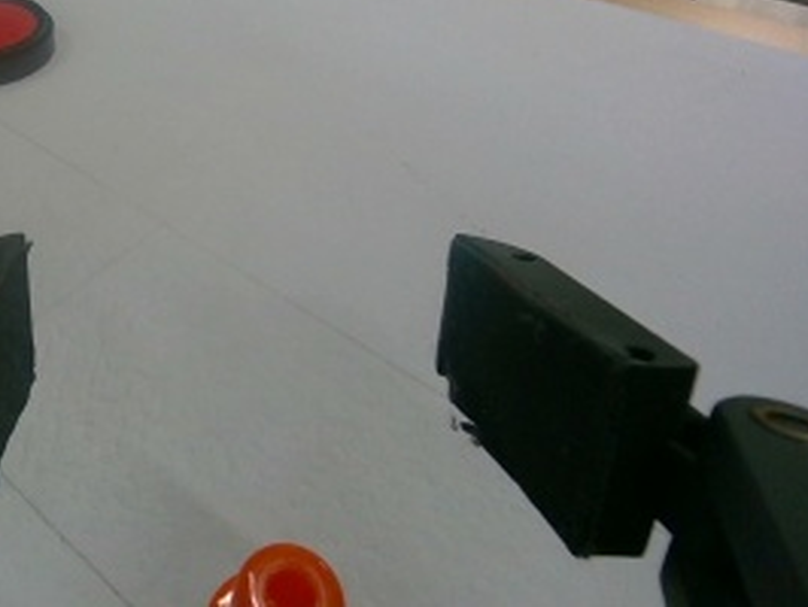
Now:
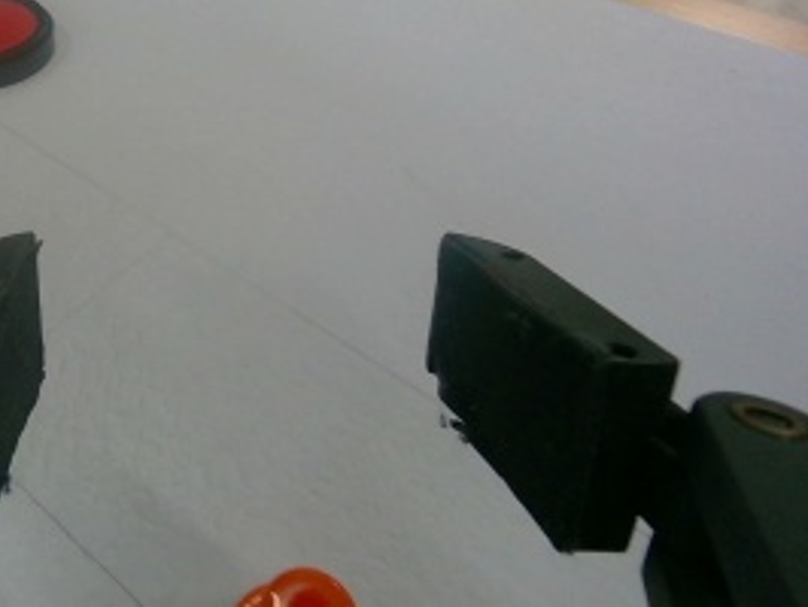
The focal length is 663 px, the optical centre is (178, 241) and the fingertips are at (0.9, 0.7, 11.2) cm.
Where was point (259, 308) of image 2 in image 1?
[253, 297]
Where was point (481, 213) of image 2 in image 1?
[486, 210]
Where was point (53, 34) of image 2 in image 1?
[53, 35]
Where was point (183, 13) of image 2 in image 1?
[185, 16]
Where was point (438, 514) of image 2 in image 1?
[439, 507]
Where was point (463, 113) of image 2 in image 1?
[467, 111]
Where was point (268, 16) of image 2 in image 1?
[271, 19]
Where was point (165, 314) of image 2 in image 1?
[156, 302]
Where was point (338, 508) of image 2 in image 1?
[331, 497]
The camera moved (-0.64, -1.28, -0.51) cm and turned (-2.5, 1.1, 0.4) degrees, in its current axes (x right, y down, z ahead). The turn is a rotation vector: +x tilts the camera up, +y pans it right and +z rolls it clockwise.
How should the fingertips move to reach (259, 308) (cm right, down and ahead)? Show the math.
Same point in image 1: (253, 297)
Lens distortion: small
Corrected for the turn = (253, 297) rotated by (2.5, -1.1, -0.4) degrees = (240, 267)
Parallax in y = 267 - 308 = -41 px
Pixels from centre = 267 - 241 = 26 px
Depth = (focal length * move down - pixels from centre * move ahead) / parallax = (663 * (-1.28) - 26 * (-0.51)) / (-41) = (-848.64 - (-13.26)) / (-41) = -835.38 / (-41) = 20.4 cm
Right of the camera = (x - centre x) * depth / focal length = (259 - 178) * 20.4 / 663 = 2.5 cm
Down from the camera = (y - centre y) * depth / focal length = (308 - 241) * 20.4 / 663 = 2.1 cm
Offset = (right, down, depth) - fingertips = (2.5, 2.1, 20.4) - (0.9, 0.7, 11.2) = (1.6, 1.4, 9.2) cm
Would closing now pinch that exact spot? no
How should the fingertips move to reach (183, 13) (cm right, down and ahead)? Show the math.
Same point in image 1: (185, 16)
Lens distortion: small
Corrected for the turn = (185, 16) rotated by (2.5, -1.1, -0.4) degrees = (171, -17)
Parallax in y = -17 - 13 = -30 px
Pixels from centre = -17 - 241 = -258 px
Depth = (focal length * move down - pixels from centre * move ahead) / parallax = (663 * (-1.28) - (-258) * (-0.51)) / (-30) = (-848.64 - 131.58) / (-30) = -980.22 / (-30) = 32.7 cm
Right of the camera = (x - centre x) * depth / focal length = (183 - 178) * 32.7 / 663 = 0.2 cm
Down from the camera = (y - centre y) * depth / focal length = (13 - 241) * 32.7 / 663 = -11.2 cm
Offset = (right, down, depth) - fingertips = (0.2, -11.2, 32.7) - (0.9, 0.7, 11.2) = (-0.7, -11.9, 21.5) cm
Would closing now pinch that exact spot? no
